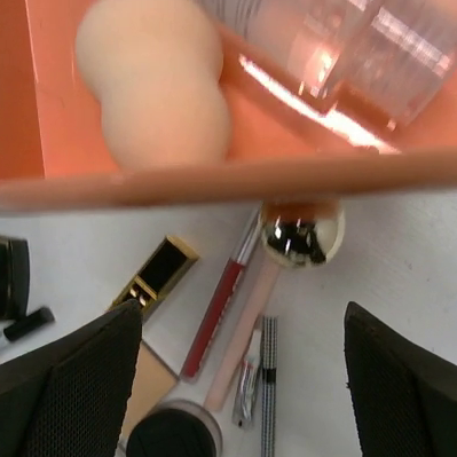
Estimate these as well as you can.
Question: Find which of the compact at (174, 447) and the red pencil at (233, 272) is closer to the robot's fingertips.
Answer: The red pencil.

